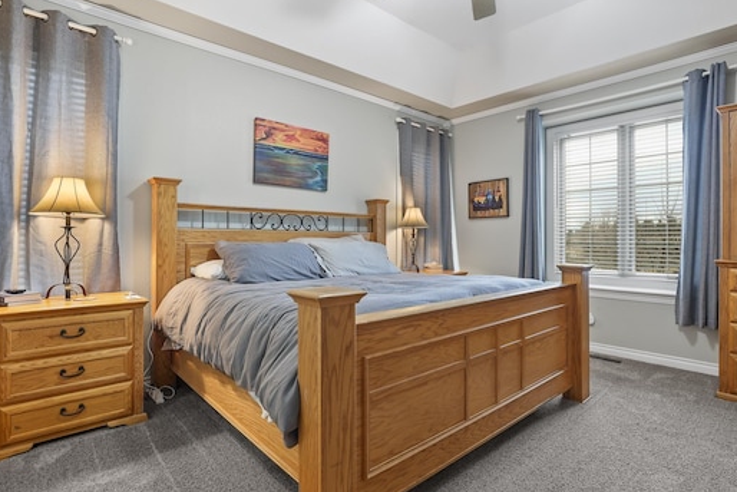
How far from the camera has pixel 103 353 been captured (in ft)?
7.53

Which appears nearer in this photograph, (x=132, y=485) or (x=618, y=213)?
(x=132, y=485)

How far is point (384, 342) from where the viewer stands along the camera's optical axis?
151 cm

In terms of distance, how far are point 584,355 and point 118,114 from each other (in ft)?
11.3

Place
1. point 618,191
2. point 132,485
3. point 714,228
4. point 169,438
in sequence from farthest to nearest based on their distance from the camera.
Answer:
1. point 618,191
2. point 714,228
3. point 169,438
4. point 132,485

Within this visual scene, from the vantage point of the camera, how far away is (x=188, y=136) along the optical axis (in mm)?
3210

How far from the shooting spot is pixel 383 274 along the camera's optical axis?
10.8 ft

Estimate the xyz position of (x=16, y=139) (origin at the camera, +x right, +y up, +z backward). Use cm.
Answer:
(-200, 60, -245)

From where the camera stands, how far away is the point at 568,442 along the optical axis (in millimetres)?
2119

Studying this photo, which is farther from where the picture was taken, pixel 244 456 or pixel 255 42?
pixel 255 42

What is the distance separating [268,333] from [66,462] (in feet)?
4.15

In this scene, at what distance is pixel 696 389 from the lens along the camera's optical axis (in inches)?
113

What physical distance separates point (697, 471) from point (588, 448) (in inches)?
17.5

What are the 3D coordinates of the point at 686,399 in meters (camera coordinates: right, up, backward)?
(2.11, -1.02, -2.68)

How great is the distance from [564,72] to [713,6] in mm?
1080

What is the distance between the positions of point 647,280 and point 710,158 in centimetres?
112

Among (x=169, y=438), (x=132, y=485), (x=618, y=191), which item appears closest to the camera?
(x=132, y=485)

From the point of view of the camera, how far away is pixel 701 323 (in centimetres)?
316

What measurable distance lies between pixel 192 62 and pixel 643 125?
3851 millimetres

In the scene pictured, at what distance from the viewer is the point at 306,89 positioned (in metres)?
3.87

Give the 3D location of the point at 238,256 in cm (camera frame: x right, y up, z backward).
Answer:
(-86, -7, -282)

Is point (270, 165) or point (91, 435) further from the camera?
point (270, 165)

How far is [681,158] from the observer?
11.3 ft
